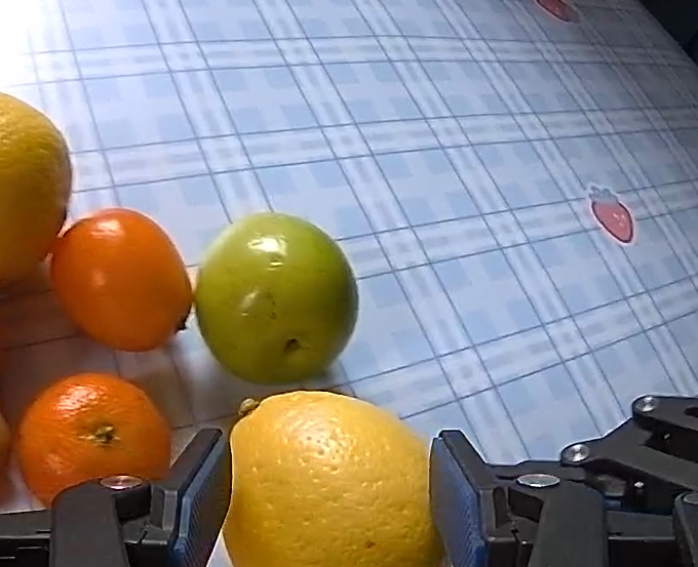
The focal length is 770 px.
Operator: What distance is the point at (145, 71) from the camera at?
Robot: 0.251 m
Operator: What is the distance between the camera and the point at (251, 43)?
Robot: 0.280 m
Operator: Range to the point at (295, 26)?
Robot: 0.296 m
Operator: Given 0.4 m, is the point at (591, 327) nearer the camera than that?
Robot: yep
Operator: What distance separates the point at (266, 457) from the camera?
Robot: 0.146 m
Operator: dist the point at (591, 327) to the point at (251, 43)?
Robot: 0.165 m
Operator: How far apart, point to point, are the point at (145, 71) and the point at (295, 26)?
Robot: 0.073 m
